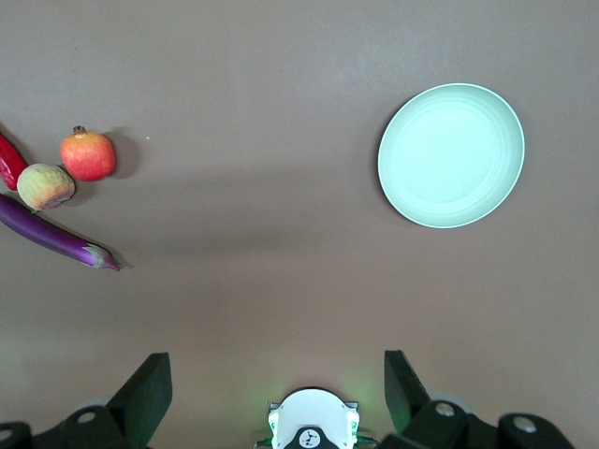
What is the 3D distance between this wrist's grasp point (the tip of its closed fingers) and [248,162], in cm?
48.1

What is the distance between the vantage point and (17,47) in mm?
576

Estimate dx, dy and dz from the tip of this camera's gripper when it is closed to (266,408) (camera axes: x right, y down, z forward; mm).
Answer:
(-65, 326, 597)

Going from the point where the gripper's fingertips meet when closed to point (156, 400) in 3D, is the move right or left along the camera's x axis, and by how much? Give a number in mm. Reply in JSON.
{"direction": "left", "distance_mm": 44}

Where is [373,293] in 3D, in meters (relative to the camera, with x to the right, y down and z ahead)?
(0.132, 0.124, 0.665)

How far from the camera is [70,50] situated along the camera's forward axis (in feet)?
1.876

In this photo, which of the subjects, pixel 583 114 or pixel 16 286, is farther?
pixel 16 286

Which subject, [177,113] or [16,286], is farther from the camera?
[16,286]

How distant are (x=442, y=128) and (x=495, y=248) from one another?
0.231 m

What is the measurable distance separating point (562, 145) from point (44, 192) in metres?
0.833

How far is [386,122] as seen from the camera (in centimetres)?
57.5

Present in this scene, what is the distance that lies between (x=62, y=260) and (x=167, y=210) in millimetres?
241

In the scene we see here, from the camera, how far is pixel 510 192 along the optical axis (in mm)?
594

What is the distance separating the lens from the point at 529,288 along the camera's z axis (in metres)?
0.643

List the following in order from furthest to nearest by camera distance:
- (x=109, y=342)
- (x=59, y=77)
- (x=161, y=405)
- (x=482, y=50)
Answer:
(x=109, y=342) → (x=59, y=77) → (x=482, y=50) → (x=161, y=405)

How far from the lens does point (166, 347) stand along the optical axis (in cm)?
73.0

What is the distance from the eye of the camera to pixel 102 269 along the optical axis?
0.686 m

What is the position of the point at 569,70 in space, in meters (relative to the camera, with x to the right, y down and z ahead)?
(0.399, -0.232, 0.535)

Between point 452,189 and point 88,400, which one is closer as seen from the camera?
point 452,189

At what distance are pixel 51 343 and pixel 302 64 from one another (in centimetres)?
74.3

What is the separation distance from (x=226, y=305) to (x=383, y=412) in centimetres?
39.6

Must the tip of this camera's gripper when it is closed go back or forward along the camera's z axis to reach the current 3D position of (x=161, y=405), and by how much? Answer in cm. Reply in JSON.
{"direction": "back", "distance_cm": 2.4}

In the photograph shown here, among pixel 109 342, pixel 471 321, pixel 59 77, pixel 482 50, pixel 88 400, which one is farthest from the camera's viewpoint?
pixel 88 400

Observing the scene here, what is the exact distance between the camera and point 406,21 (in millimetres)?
530

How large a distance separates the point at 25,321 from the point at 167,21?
0.647 meters

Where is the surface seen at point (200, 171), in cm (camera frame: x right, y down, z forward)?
(-17.3, -9.3, 61.7)

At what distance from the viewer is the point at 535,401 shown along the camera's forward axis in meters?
0.714
